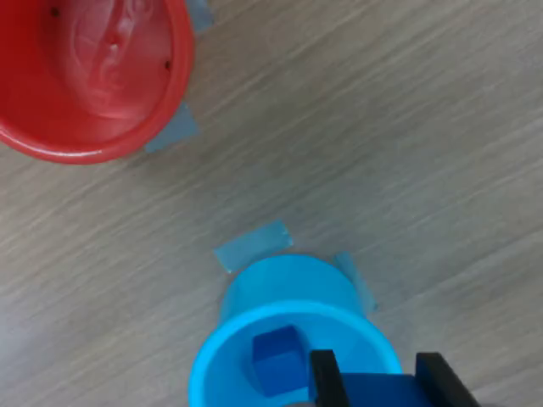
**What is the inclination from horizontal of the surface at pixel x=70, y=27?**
7°.

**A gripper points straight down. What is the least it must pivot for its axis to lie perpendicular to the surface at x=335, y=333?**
19°.

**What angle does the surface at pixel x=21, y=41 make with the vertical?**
3°.

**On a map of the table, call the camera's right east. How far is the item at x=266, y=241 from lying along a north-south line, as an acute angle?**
64°.

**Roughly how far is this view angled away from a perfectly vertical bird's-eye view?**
18°.

